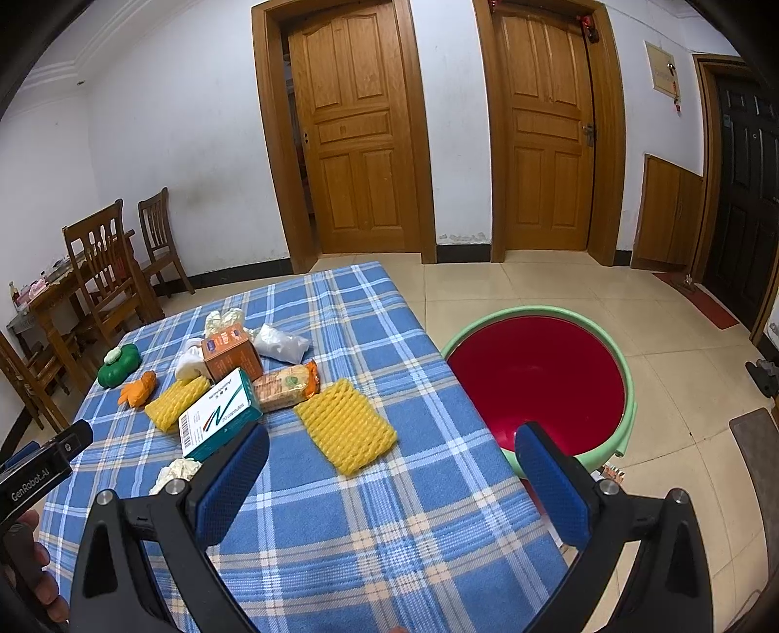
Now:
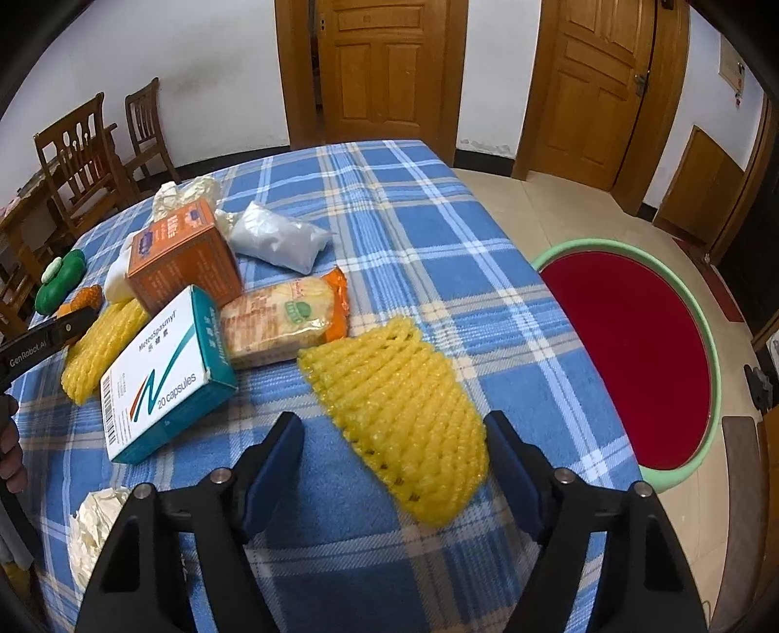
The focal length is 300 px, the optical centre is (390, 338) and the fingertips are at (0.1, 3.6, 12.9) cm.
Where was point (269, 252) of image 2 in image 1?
[276, 353]
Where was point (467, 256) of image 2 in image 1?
[390, 344]
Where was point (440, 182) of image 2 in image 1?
[383, 297]
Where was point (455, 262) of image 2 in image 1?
[381, 349]
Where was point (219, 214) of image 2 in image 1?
[245, 330]
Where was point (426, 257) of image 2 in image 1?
[365, 349]
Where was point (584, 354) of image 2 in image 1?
[458, 388]
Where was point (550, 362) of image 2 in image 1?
[431, 395]
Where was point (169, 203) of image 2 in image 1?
[216, 323]
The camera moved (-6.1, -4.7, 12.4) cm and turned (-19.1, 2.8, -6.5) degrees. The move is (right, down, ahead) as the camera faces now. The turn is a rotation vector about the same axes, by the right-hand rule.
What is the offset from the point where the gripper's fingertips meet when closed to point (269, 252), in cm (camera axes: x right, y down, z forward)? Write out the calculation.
Same point in image 1: (276, 353)
Lens distortion: too large to triangulate
Depth by eye ≈ 16.9 cm
Right of the camera ≈ -7.4 cm
Down from the camera ≈ -5.3 cm
From the fingertips = (right, down, depth) − fingertips = (-7.4, -5.3, 16.9) − (0.1, 3.6, 12.9) = (-7.5, -8.9, 4.0) cm
Is that point where the fingertips would close? no
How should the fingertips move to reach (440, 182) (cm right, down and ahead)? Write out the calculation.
Same point in image 1: (383, 297)
Lens distortion: too large to triangulate
Depth by eye ≈ 24.9 cm
Right of the camera ≈ 4.7 cm
Down from the camera ≈ -14.5 cm
From the fingertips = (right, down, depth) − fingertips = (4.7, -14.5, 24.9) − (0.1, 3.6, 12.9) = (4.6, -18.1, 12.0) cm
Is that point where the fingertips would close? no
